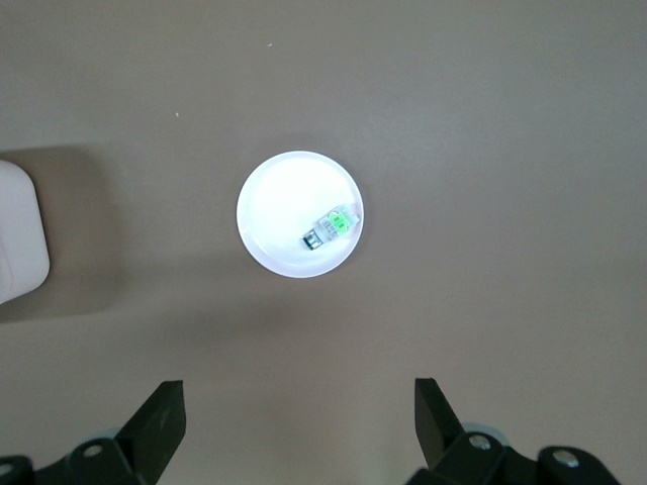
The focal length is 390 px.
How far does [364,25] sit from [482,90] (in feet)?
0.636

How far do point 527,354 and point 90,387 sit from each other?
0.699m

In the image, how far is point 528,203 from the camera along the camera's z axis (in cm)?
58.5

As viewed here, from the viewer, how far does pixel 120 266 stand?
597mm

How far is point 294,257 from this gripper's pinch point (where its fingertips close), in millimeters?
426

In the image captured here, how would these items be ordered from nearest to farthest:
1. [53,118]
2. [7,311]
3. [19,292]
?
[19,292] → [53,118] → [7,311]

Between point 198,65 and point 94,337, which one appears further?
point 94,337

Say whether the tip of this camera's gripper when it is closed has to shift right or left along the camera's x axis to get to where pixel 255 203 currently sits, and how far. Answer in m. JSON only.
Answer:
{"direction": "left", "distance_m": 0.093}

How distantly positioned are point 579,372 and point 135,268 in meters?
0.717

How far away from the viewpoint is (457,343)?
61.3 cm

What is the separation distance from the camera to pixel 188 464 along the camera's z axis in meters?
0.640

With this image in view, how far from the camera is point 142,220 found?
58.8 cm

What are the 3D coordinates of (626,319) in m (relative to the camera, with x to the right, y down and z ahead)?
(0.471, 0.119, 0.608)

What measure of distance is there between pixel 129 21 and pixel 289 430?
2.176 ft

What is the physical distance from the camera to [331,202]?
0.578 metres

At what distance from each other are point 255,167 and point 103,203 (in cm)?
23.6

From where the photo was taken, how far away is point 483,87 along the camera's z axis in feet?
1.847

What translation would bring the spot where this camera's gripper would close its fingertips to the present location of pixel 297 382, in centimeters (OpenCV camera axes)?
(-3.4, 16.1, 45.8)

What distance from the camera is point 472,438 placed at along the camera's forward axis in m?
0.106

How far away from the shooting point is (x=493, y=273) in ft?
1.964

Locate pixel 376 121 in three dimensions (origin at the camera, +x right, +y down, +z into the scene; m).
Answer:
(0.074, -0.178, 0.569)

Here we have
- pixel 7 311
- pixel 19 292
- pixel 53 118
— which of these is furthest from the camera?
pixel 7 311

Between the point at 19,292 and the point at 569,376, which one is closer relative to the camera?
the point at 19,292

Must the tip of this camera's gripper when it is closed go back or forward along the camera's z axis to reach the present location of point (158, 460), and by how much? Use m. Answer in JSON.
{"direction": "back", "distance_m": 0.037}

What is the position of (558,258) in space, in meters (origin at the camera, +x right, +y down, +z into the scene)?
(0.356, 0.022, 0.595)

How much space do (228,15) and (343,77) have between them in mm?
183
